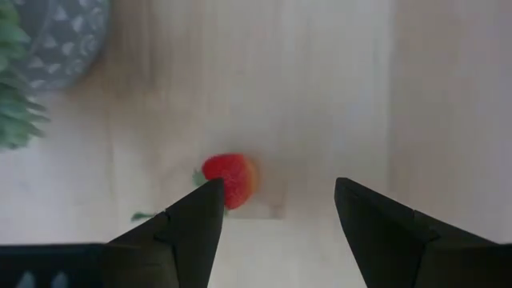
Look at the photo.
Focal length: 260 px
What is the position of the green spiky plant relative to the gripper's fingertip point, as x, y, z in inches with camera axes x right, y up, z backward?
-3.2, 1.2, 1.3
